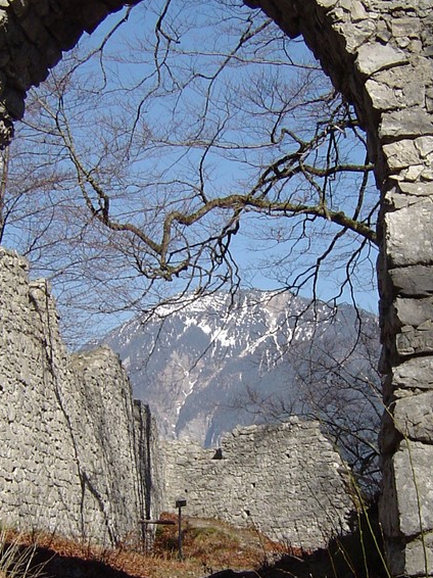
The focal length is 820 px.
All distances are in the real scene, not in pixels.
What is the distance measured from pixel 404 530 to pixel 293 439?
16.5m

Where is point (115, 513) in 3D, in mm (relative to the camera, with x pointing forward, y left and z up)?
(15051, 1862, -4148)

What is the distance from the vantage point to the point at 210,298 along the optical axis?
10780mm

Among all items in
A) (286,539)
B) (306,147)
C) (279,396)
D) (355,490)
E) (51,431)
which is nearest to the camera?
(355,490)

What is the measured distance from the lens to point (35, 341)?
11.4 metres

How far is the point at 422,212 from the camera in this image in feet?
14.5

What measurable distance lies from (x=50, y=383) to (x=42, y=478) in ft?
4.76

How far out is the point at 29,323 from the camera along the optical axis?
11.2 meters

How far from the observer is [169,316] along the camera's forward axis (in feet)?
35.0

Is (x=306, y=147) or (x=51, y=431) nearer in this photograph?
(x=306, y=147)

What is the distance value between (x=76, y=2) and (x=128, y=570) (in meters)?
7.09

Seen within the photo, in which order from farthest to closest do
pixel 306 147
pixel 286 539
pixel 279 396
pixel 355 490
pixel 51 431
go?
pixel 286 539 → pixel 279 396 → pixel 51 431 → pixel 306 147 → pixel 355 490

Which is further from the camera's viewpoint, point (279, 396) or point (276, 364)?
point (279, 396)

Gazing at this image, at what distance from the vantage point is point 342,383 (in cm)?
1161

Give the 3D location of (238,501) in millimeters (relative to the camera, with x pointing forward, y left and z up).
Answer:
(20761, -558, -5431)

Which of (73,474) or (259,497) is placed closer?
(73,474)

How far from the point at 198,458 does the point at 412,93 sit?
18.5m

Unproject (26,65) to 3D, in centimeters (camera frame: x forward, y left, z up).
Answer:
(539, 126, 147)

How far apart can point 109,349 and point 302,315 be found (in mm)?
6400

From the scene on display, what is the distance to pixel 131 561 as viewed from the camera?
1125 centimetres

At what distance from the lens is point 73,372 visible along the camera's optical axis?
43.8 feet

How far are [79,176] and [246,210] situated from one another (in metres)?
2.16

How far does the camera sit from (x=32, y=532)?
9998 mm
